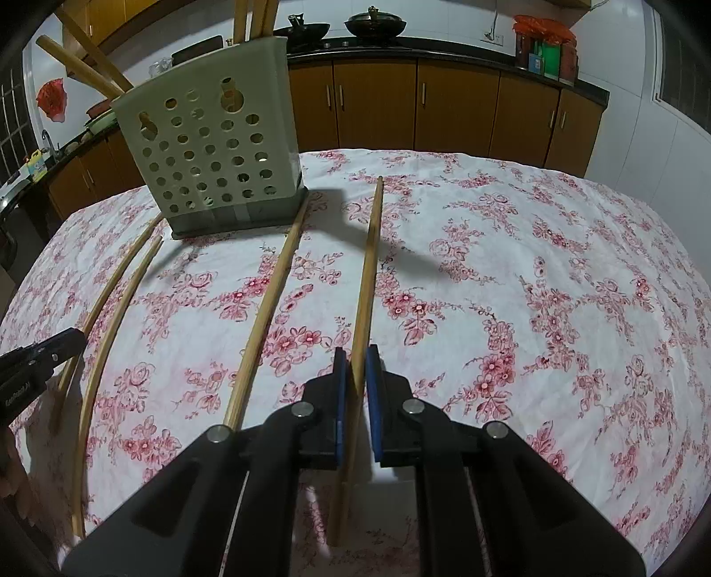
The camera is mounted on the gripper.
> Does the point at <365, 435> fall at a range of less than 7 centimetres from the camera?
nope
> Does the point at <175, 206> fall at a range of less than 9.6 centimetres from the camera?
nope
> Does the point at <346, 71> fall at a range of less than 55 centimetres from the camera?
nope
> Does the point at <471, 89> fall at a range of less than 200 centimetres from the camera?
yep
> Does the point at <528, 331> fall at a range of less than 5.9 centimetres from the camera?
nope
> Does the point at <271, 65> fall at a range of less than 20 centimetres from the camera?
yep
